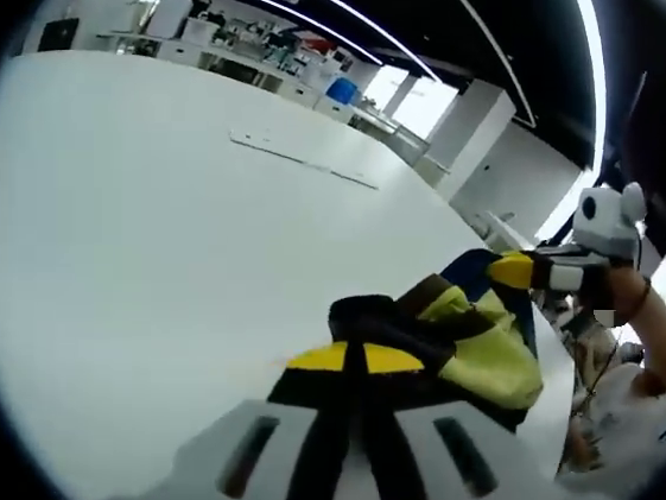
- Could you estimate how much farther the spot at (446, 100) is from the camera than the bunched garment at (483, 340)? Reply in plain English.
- In this image, the spot at (446, 100) is behind the bunched garment at (483, 340) by roughly 180in.
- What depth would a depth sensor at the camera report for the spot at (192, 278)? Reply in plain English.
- Looking through the camera, the spot at (192, 278) is about 6in away.
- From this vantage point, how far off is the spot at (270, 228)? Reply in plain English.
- The spot at (270, 228) has a depth from the camera of 9in.
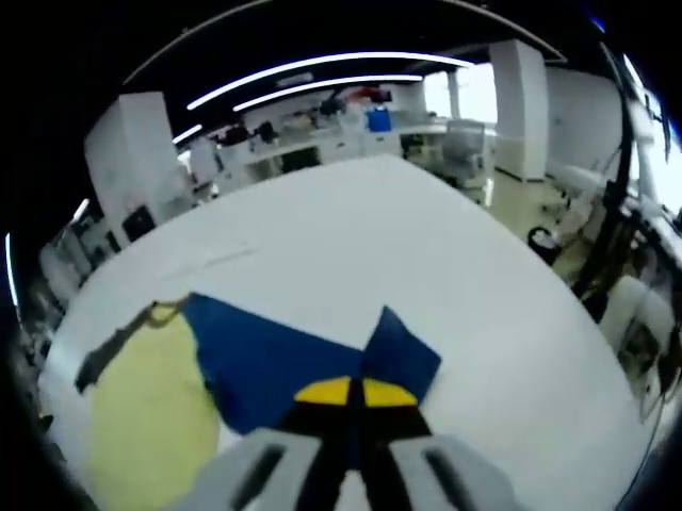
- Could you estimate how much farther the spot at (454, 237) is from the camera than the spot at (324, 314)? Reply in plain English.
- In this image, the spot at (454, 237) is behind the spot at (324, 314) by roughly 3in.
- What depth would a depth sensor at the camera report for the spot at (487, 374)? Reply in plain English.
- Looking through the camera, the spot at (487, 374) is about 6in away.
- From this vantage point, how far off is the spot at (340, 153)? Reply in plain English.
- The spot at (340, 153) has a depth from the camera of 78in.
